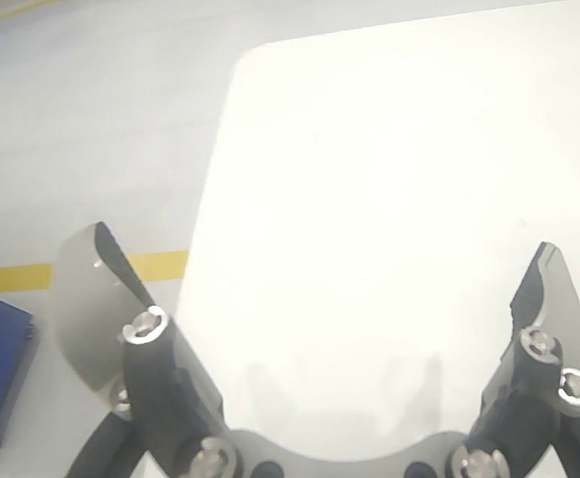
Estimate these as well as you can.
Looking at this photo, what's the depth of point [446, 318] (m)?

0.262 m

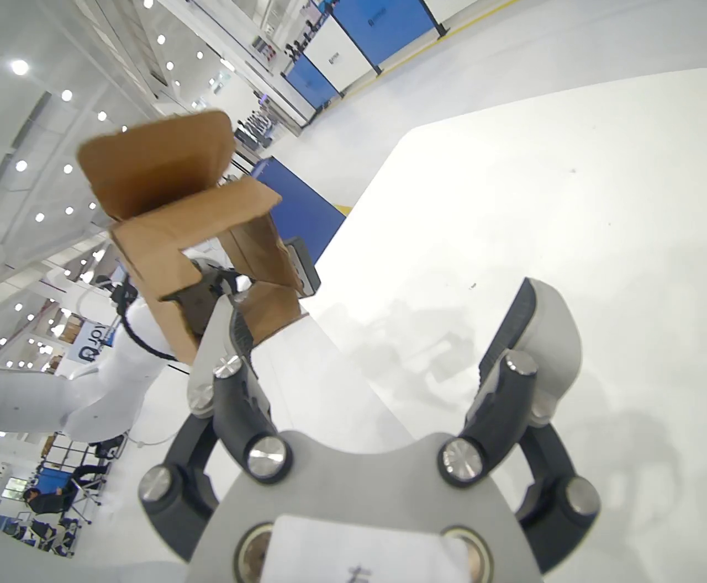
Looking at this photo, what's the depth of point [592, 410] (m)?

0.226 m

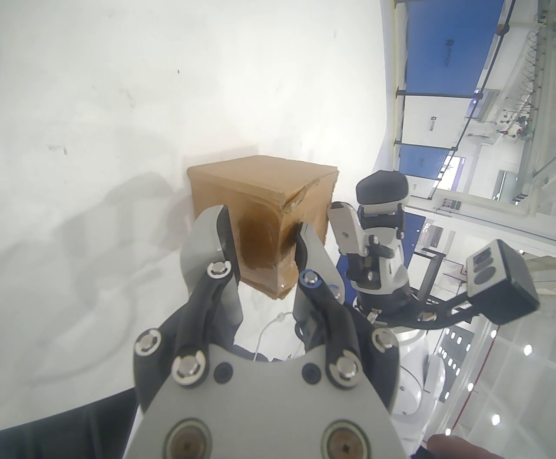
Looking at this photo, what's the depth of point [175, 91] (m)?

0.123 m

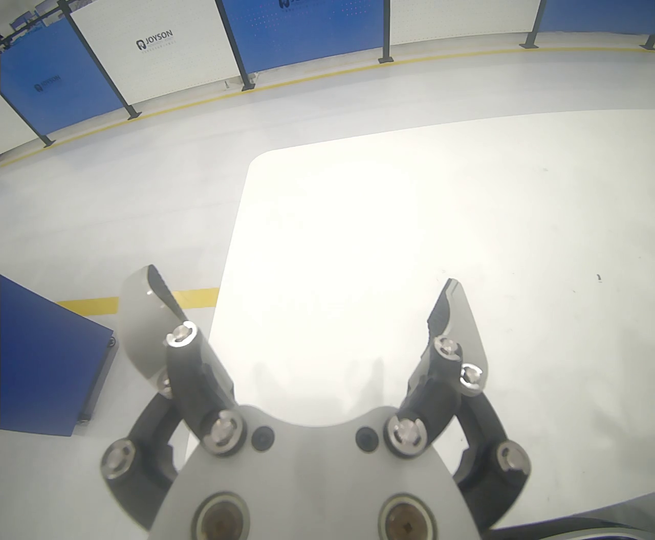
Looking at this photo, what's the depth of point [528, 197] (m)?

0.354 m

